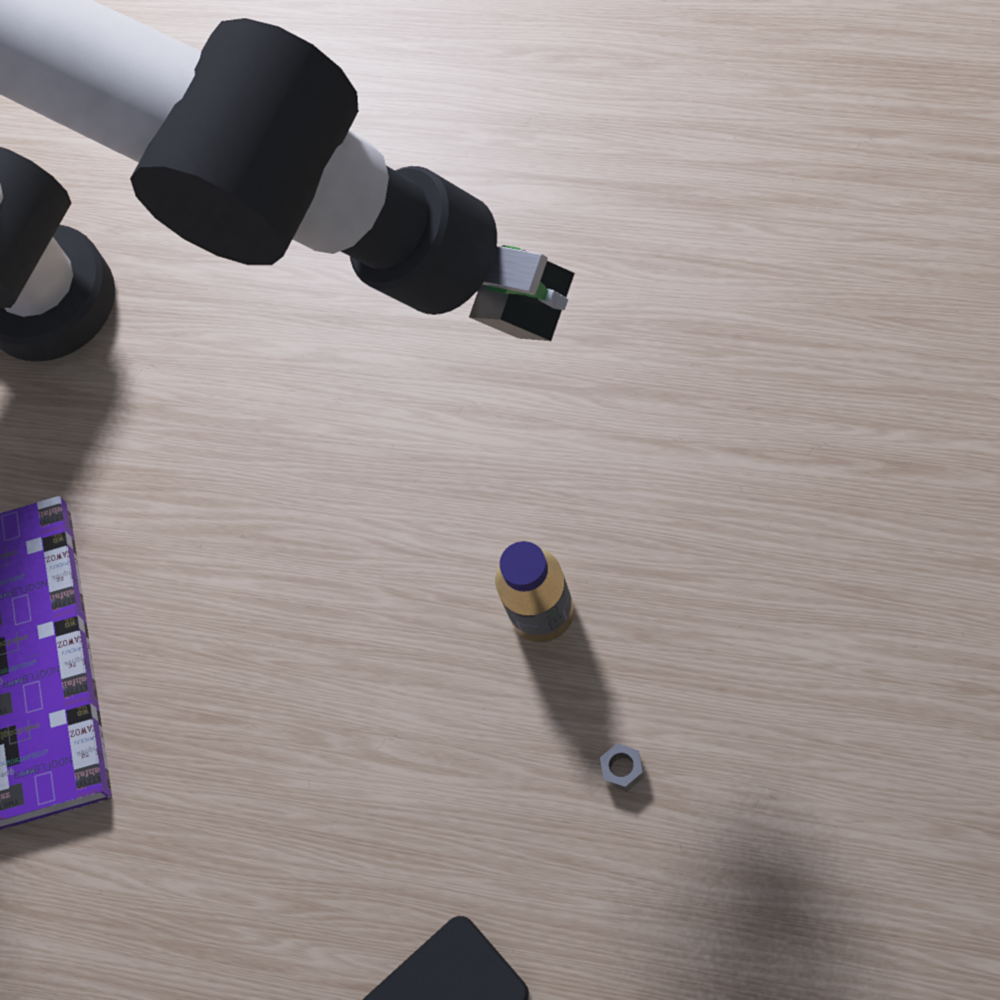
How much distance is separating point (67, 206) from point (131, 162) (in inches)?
5.66

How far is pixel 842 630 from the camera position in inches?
47.36

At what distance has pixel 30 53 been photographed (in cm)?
88.2

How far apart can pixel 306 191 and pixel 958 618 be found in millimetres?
560

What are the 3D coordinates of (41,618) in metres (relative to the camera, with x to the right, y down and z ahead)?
(-0.324, 0.084, 1.280)

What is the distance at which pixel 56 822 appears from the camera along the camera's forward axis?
1238 mm

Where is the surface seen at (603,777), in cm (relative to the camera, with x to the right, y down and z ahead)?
(6.7, 18.0, 117.5)

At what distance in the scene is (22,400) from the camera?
1380 millimetres

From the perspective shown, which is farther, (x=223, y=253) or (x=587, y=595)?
(x=587, y=595)

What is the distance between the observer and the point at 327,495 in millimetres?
1305

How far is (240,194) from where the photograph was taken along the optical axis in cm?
83.7

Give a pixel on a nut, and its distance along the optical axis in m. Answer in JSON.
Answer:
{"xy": [616, 755], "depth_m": 1.183}

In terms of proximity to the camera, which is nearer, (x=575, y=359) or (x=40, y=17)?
(x=40, y=17)

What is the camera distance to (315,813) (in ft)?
3.972

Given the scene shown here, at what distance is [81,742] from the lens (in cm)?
123.7

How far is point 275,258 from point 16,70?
159mm

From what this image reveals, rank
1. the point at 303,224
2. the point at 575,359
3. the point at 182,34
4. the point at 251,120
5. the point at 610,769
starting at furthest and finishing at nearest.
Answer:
the point at 182,34, the point at 575,359, the point at 610,769, the point at 303,224, the point at 251,120

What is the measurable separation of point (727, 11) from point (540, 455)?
1.322 feet
